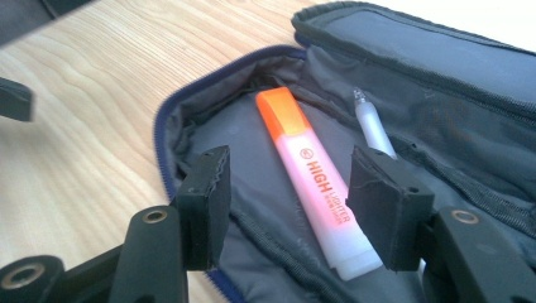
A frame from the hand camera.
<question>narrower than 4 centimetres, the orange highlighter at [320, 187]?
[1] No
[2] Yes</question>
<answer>[2] Yes</answer>
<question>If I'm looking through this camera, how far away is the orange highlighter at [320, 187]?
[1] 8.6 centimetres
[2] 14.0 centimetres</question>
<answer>[2] 14.0 centimetres</answer>
